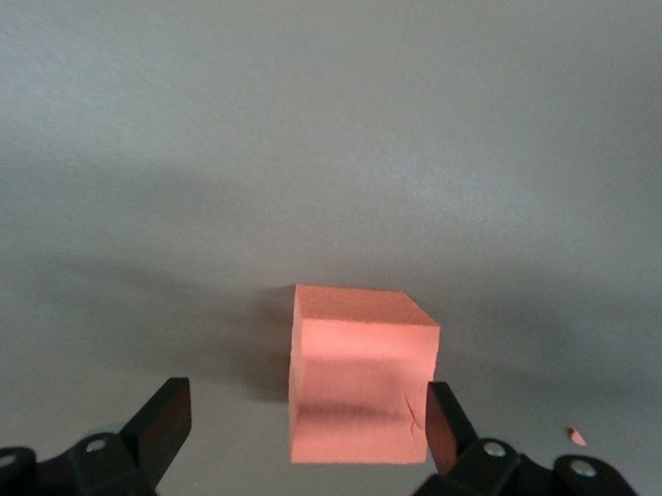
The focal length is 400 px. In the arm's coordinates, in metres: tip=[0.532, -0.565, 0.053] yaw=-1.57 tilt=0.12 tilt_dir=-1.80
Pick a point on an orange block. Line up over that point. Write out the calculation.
Orange block: at (361, 377)
Spot straight below the gripper: (309, 403)
Offset right in the image ≈ 0.021 m
Offset up in the image ≈ 0.013 m
Image right, in the arm's axes = (cos(yaw), sin(yaw)) = (cos(-1.57), sin(-1.57)) = (0.001, -1.000)
Image up, in the arm's axes = (-sin(yaw), cos(yaw)) = (1.000, 0.001)
Move = offset right * image right + offset up * image up = 0.021 * (0.001, -1.000) + 0.013 * (1.000, 0.001) = (0.013, -0.021) m
New position = tip + move = (0.532, -0.565) + (0.013, -0.021) = (0.545, -0.586) m
Length of the move = sqrt(0.013^2 + (-0.021)^2) = 0.025 m
Lined up before moving (within 0.02 m)? 0.025 >= 0.02, so no
